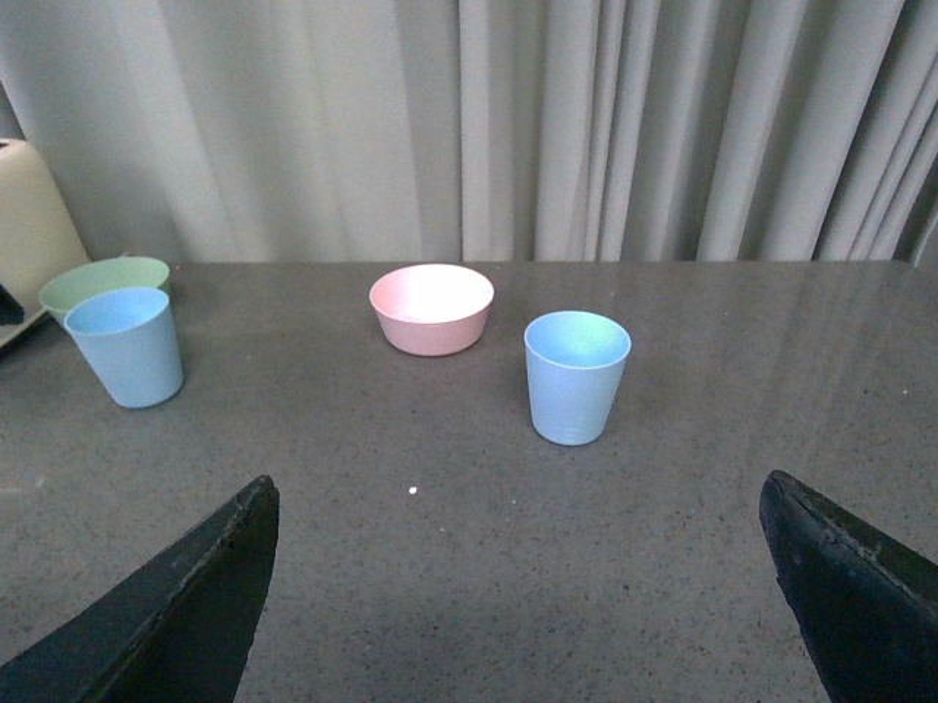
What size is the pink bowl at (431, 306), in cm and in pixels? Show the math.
Real size ≈ 11.7 cm
Opposite edges: (375, 309), (488, 309)
Size in pixels = 488 - 375 = 113 px
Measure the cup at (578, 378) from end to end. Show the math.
Real size ≈ 10.6 cm
Opposite edges: (578, 311), (578, 444)
Size in pixels = 444 - 311 = 133 px
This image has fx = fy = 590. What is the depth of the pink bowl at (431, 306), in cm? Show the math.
Distance from the camera = focal length × real size / size in pixels = 590 × 11.7 / 113 = 61.1 cm
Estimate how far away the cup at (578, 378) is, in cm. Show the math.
Distance from the camera = focal length × real size / size in pixels = 590 × 10.6 / 133 = 47.0 cm
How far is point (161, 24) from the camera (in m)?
0.603
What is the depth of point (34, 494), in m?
0.413
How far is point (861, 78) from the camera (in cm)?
58.9
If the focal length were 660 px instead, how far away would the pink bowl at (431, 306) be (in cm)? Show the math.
Distance from the camera = focal length × real size / size in pixels = 660 × 11.7 / 113 = 68.3 cm
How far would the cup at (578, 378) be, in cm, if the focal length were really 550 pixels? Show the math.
Distance from the camera = focal length × real size / size in pixels = 550 × 10.6 / 133 = 43.8 cm
